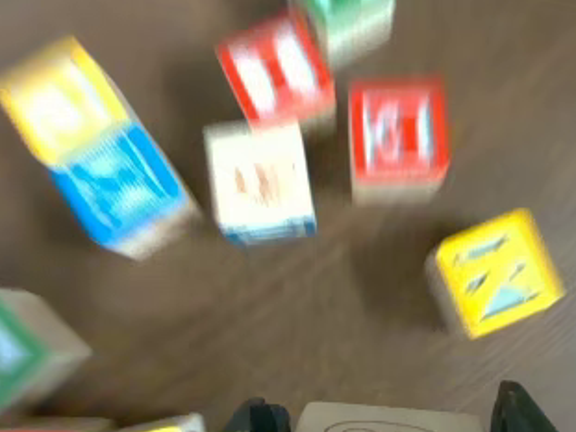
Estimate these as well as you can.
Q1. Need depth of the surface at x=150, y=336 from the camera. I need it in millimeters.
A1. 220 mm.

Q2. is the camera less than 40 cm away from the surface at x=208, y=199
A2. Yes.

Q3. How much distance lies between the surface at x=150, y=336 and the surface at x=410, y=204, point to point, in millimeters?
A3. 104 mm.

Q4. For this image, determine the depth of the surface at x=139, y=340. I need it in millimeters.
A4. 221 mm.

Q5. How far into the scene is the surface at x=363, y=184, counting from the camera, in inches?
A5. 7.9 in.

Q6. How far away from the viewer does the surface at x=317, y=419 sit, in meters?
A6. 0.097 m.

